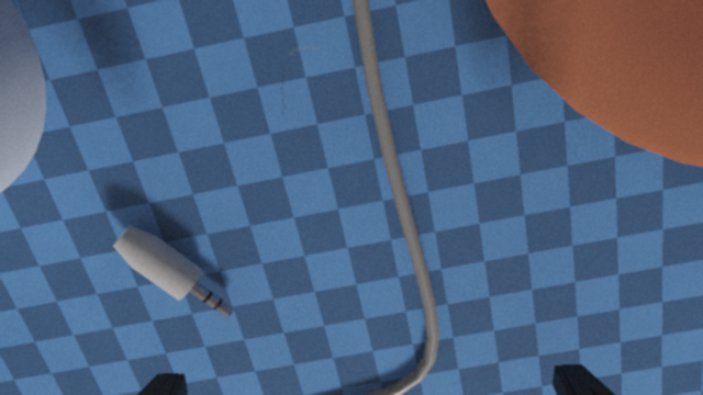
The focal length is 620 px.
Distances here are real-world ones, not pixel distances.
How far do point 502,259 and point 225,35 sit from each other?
9.4 cm

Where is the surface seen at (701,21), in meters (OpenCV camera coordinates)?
(0.077, -0.039, 0.137)

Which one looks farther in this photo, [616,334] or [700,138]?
[616,334]

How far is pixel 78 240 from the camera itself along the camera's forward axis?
0.553 feet

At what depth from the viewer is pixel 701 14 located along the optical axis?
13.7 centimetres

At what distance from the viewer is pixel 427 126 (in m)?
0.15

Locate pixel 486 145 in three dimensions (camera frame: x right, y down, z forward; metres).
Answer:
(0.034, -0.013, 0.157)

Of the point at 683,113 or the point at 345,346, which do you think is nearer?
the point at 683,113

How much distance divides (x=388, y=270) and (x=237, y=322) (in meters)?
0.05

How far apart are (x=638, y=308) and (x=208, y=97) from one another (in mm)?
134

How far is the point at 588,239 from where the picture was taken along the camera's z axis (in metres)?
0.17

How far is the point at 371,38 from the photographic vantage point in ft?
0.47

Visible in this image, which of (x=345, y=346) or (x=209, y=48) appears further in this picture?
(x=345, y=346)

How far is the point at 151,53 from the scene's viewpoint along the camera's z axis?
0.15m

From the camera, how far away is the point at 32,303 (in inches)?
6.97

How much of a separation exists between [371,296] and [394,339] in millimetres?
17

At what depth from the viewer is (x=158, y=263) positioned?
0.16m

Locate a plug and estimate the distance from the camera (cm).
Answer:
(166, 268), 16.1 cm
